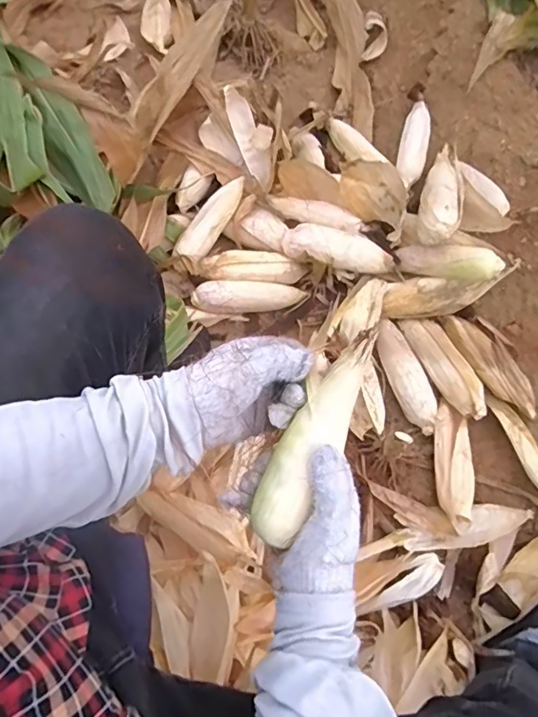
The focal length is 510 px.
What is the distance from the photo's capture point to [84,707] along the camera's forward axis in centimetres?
28.3

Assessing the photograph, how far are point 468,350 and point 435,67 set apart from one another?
0.59 metres

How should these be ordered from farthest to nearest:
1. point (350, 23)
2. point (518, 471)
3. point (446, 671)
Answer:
point (350, 23) → point (518, 471) → point (446, 671)

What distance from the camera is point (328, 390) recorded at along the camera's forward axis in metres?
0.42

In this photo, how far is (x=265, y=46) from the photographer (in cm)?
115.8

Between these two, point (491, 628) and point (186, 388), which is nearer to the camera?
point (186, 388)

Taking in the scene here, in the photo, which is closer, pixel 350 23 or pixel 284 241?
pixel 284 241

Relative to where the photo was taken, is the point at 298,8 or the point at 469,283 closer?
the point at 469,283

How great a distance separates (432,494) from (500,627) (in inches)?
8.17

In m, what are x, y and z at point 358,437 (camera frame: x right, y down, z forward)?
(0.154, 0.136, 0.882)

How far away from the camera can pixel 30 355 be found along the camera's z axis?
42.1 centimetres

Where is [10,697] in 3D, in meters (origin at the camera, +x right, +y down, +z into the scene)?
(-0.122, 0.160, 0.243)

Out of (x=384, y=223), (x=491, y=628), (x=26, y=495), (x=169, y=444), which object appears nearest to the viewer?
(x=26, y=495)

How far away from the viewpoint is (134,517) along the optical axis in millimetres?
708

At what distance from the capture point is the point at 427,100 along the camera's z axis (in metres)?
1.03

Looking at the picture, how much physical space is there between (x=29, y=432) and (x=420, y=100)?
981mm

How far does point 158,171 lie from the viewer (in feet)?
3.44

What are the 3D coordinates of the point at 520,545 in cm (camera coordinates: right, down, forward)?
(39.7, 29.5, 80.9)

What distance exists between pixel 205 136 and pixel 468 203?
512 mm

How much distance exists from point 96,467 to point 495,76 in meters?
1.02

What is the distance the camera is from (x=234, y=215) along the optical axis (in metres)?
0.95

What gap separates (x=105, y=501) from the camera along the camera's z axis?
410 mm

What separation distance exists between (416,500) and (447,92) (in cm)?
78.5
